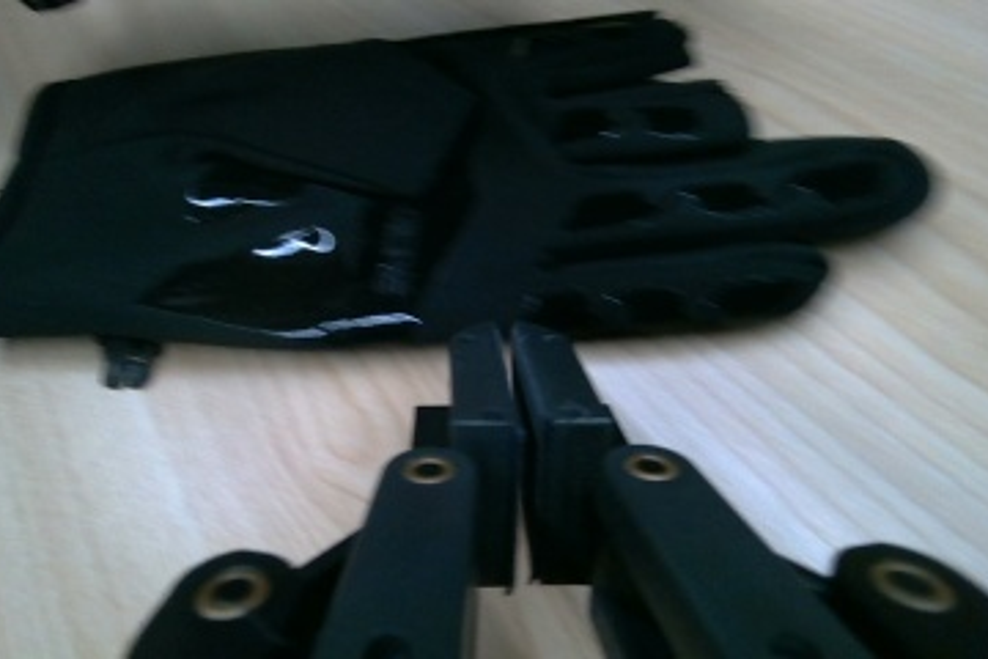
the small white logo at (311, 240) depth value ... 135 millimetres
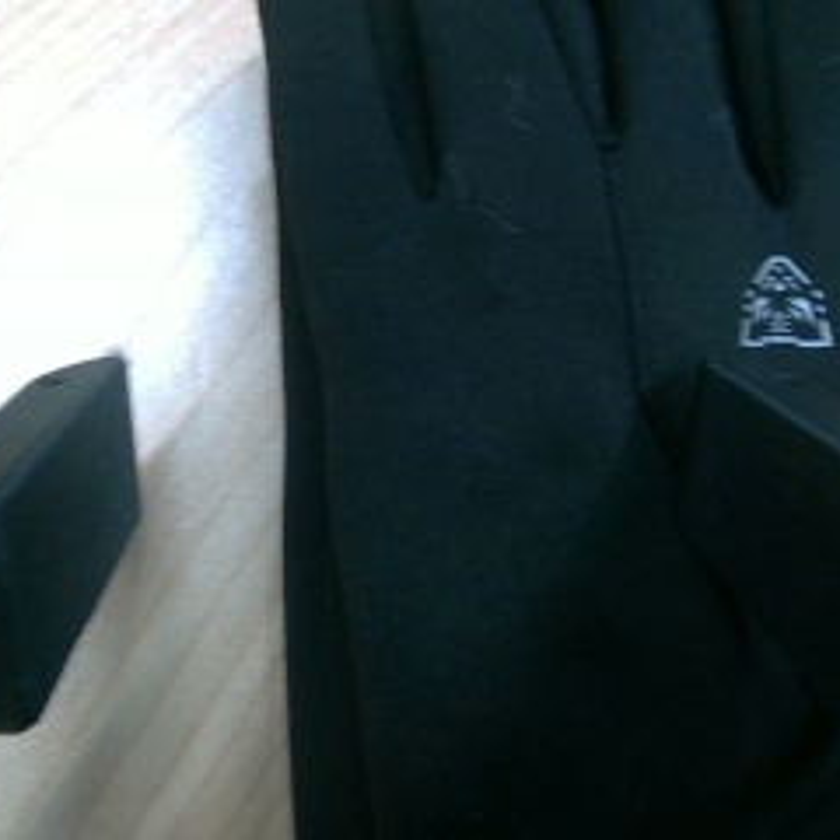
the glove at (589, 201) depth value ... 107 millimetres
